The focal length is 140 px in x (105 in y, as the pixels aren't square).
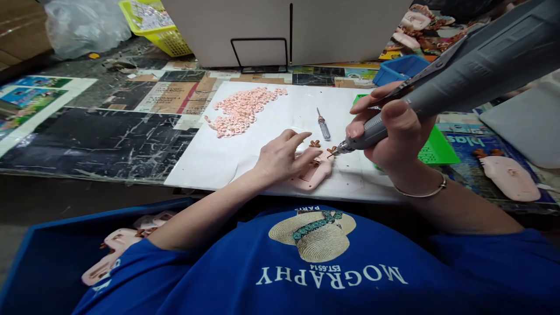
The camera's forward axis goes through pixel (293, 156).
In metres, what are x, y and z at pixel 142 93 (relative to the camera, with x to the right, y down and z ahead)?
(-0.431, -0.239, 0.394)

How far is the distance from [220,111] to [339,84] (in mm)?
356

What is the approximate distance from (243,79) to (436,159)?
56.9 centimetres

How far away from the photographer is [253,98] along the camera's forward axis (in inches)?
14.59

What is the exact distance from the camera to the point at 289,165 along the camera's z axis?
0.212 meters

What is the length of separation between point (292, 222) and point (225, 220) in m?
0.114

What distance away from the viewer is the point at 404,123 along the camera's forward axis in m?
0.110

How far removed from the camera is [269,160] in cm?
21.1

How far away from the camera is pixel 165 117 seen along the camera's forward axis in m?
0.353

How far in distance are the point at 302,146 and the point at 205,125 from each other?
24.9 centimetres

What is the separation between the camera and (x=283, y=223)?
7.86 inches

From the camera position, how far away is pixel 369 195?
10.45 inches

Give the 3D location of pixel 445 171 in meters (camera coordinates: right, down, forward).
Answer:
(0.326, 0.039, 0.294)

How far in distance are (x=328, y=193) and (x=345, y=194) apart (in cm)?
3.3

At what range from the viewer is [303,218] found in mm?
211

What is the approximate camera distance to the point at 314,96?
387 mm

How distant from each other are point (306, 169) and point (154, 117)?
42.6cm

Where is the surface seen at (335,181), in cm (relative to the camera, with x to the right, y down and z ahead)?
(8.6, 6.3, 27.5)
